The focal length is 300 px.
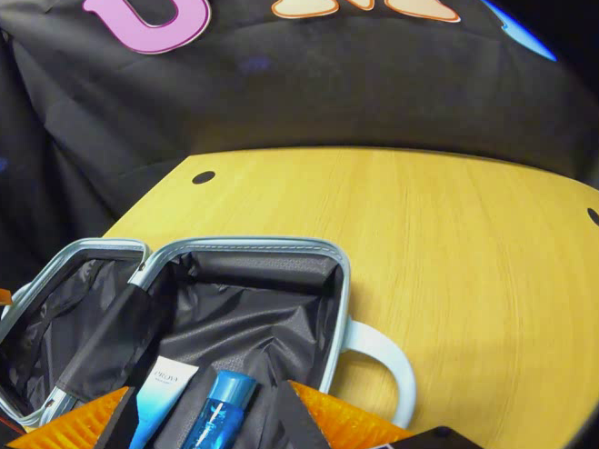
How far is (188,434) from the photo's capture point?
179mm

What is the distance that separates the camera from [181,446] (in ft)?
0.56

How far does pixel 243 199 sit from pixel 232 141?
0.718ft

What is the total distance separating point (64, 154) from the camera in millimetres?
640

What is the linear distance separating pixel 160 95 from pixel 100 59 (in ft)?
0.68

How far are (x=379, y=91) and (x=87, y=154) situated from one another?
2.519 ft

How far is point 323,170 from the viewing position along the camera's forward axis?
0.55m

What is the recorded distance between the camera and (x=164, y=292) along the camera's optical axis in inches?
12.68

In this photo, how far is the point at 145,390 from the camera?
0.23 m

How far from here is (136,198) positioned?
78.1 cm

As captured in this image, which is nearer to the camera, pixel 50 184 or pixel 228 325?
pixel 228 325

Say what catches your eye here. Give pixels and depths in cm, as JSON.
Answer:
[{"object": "white tube", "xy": [162, 401], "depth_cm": 22.2}, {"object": "blue bottle", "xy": [210, 431], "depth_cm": 18.0}, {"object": "pale blue hard-shell suitcase", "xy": [206, 358], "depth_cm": 27.1}, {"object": "yellow wooden table", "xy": [442, 251], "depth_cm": 36.3}]

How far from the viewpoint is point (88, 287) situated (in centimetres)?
33.2

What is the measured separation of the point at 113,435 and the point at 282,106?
0.63 meters

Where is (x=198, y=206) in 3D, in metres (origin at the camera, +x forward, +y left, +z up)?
(0.540, 0.192, 0.042)

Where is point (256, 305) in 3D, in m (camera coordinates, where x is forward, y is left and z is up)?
(0.320, 0.046, -0.105)

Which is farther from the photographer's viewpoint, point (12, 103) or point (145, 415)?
point (12, 103)

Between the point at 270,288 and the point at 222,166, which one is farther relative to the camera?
the point at 222,166
